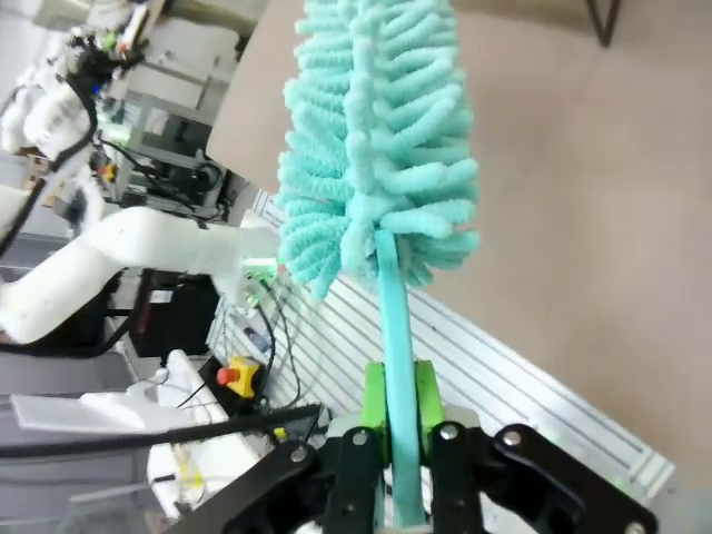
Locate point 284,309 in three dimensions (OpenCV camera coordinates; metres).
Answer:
(-0.139, 0.069, 0.871)

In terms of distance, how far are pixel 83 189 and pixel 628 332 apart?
3010mm

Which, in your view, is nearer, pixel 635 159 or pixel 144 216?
pixel 635 159

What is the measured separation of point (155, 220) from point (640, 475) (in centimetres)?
84.3

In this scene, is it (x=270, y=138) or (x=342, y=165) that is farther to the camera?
(x=270, y=138)

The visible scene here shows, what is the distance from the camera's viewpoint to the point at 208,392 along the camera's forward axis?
905 millimetres

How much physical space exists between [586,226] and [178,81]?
9.461 feet

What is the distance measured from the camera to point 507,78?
1.419 feet

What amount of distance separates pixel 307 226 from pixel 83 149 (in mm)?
784

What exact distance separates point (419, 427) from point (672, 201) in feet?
1.239

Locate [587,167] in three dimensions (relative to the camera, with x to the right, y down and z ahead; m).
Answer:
(0.257, -0.119, 0.371)

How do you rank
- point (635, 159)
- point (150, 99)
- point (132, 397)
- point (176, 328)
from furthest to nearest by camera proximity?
point (176, 328) > point (150, 99) > point (132, 397) > point (635, 159)

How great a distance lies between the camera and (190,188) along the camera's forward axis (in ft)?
7.347

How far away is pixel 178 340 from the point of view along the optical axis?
2.170 m

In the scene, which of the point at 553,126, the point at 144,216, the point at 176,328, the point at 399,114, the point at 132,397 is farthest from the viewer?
the point at 176,328

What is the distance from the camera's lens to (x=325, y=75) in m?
0.150

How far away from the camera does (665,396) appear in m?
0.299

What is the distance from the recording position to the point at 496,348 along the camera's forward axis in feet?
1.802

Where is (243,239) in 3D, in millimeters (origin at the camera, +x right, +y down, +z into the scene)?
(-221, -81, 832)

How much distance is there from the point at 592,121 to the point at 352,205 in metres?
0.374

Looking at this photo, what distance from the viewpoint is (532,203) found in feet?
1.357

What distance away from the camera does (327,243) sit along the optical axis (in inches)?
6.20
